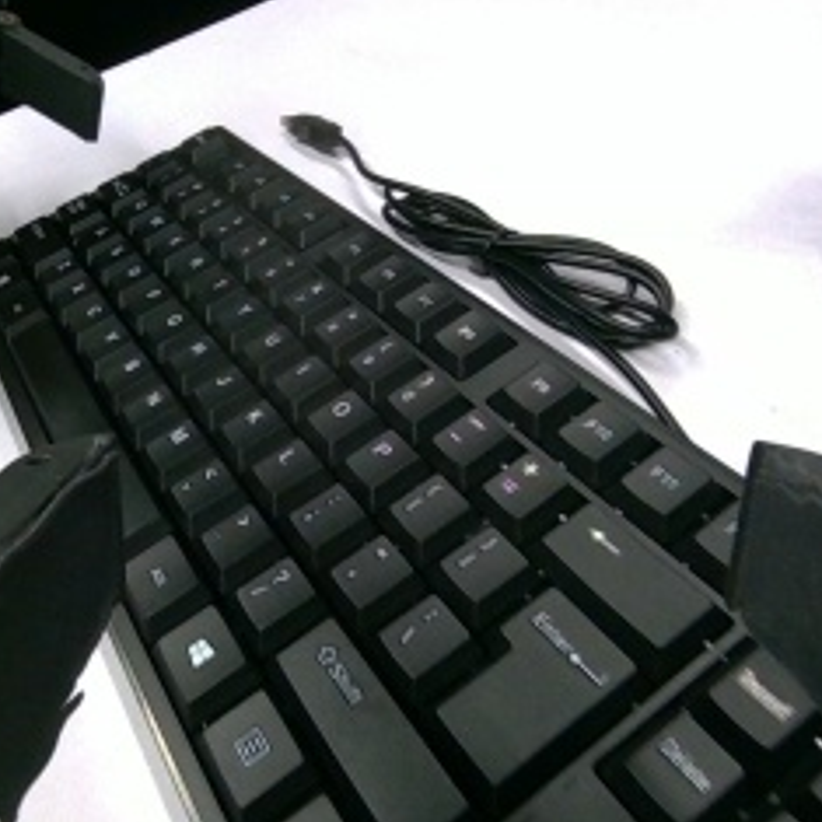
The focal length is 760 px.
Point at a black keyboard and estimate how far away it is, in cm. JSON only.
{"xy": [438, 652], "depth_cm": 14.6}
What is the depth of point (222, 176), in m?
0.300
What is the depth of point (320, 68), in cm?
40.2
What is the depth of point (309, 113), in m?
0.349
